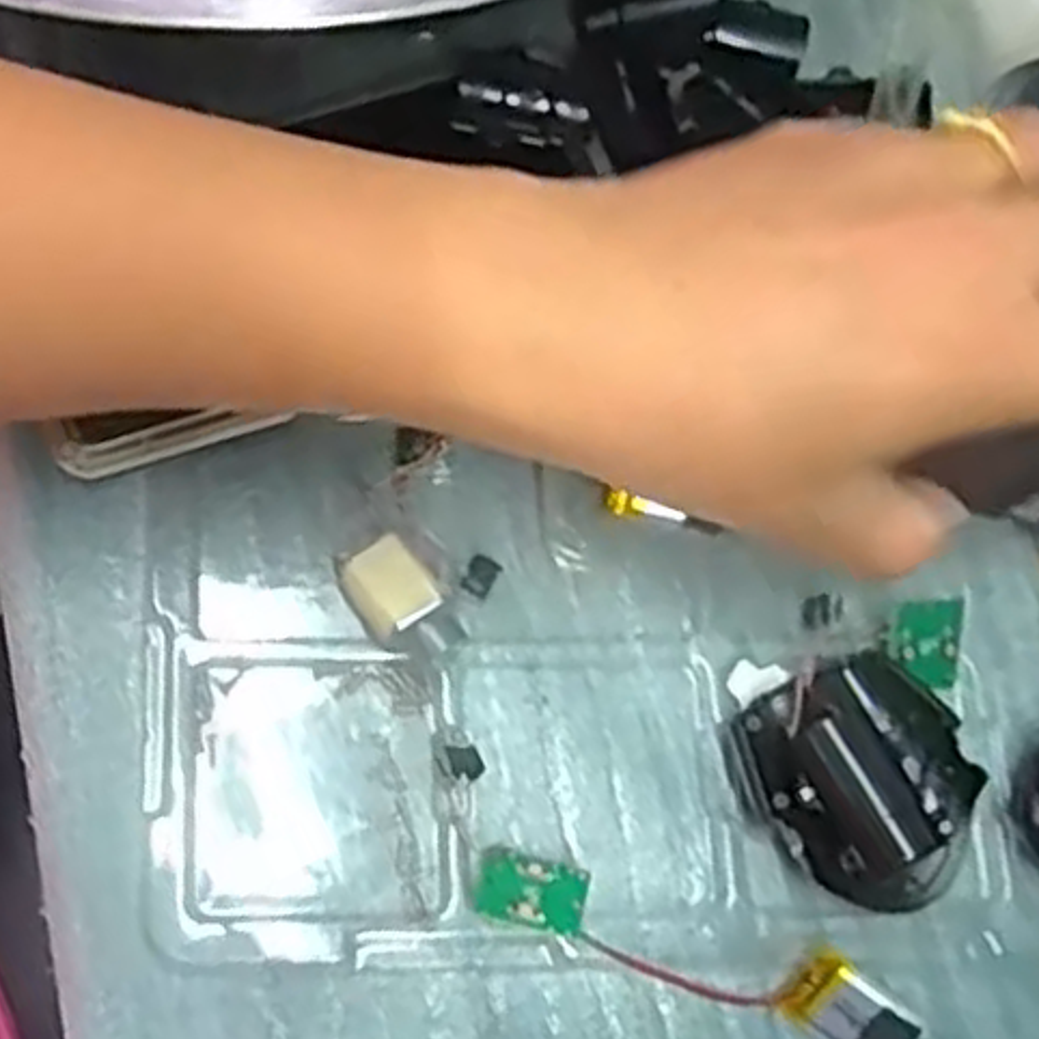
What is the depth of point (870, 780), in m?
0.325
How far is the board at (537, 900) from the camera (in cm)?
32.4
